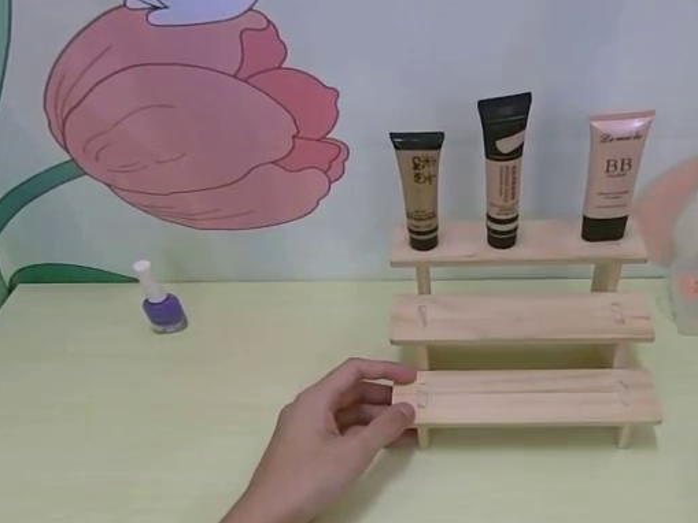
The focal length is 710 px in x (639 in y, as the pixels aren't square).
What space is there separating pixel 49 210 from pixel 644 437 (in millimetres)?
566

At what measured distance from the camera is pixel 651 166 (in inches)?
22.73

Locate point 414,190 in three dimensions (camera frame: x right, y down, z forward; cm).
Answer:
(4.8, -5.7, 51.3)

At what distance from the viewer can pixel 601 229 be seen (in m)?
0.54

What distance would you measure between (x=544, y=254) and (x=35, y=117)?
424 mm

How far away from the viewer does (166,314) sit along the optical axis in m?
0.68

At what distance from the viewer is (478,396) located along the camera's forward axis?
529 millimetres

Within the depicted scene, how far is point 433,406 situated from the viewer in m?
0.53

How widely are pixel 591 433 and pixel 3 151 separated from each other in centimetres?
54.9

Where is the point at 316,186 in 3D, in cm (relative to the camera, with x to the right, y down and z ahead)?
(-2.7, -7.3, 63.1)

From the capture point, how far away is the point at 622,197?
0.51m

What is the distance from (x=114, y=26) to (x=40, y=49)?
0.06 m

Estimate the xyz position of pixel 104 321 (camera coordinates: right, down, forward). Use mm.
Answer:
(-233, 64, 719)

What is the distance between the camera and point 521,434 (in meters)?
0.53

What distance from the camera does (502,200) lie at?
1.673 ft

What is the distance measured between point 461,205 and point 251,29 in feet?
0.73

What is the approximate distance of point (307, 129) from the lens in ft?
1.94

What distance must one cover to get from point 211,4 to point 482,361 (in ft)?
1.30
